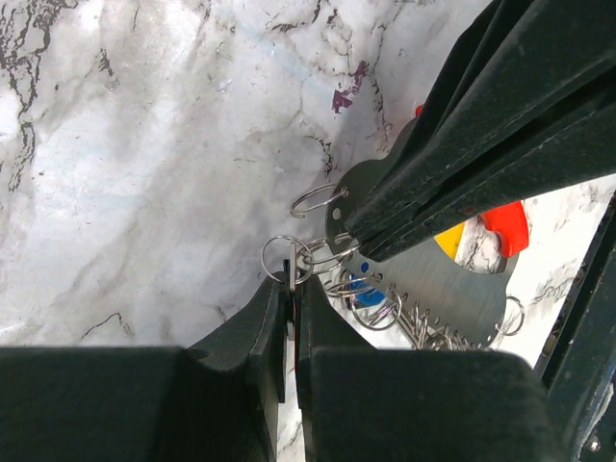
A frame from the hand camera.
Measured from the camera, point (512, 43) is 0.072 meters away.
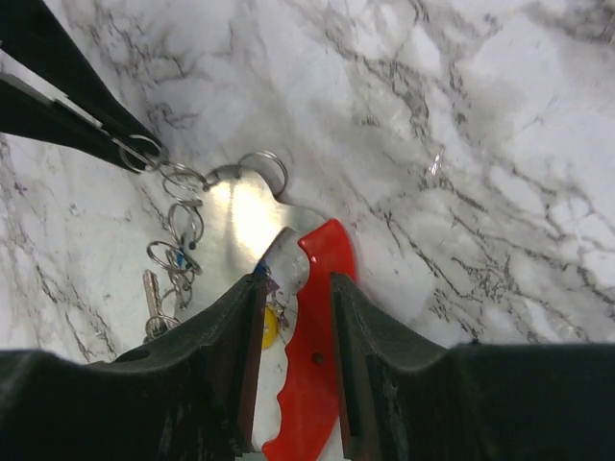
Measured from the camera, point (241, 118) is 0.185 meters away.
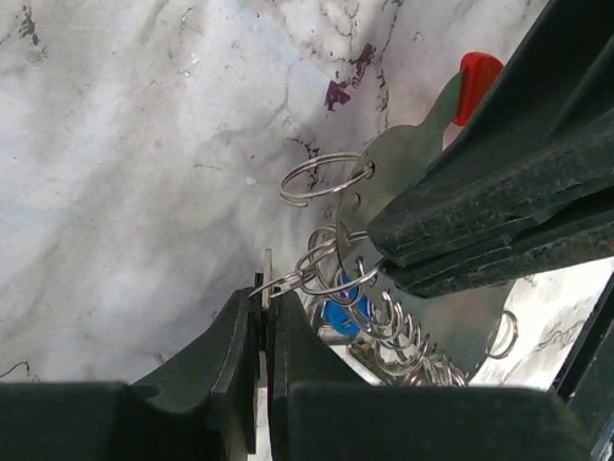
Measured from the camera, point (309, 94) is 0.147 meters away.
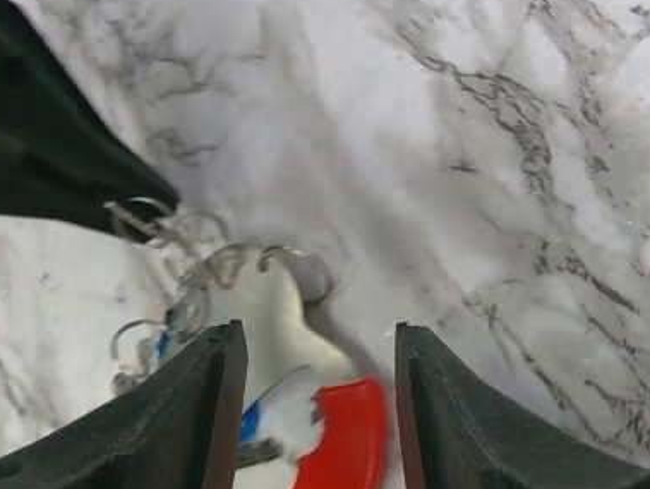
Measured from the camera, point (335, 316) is 0.207 meters away.
